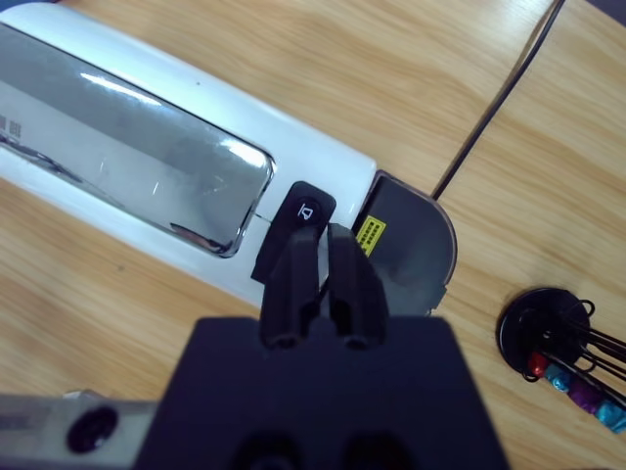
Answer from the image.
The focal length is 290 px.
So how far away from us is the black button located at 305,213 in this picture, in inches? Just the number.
5.0
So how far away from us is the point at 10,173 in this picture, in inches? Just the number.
5.4
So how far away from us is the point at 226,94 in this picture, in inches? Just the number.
5.3
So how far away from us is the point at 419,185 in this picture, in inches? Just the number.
13.2
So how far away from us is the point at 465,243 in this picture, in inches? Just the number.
13.4
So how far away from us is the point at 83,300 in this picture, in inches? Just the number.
14.0
